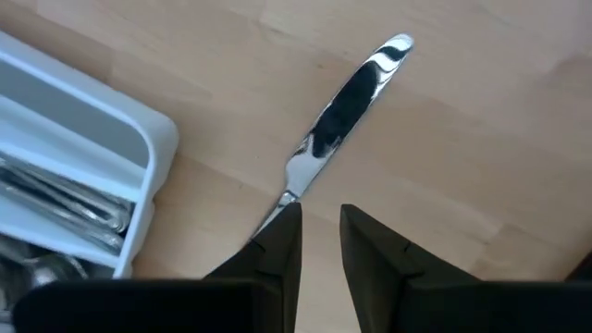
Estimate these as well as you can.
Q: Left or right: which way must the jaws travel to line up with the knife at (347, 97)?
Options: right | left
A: right
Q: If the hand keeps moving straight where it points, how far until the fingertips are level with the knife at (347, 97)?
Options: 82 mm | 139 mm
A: 82 mm
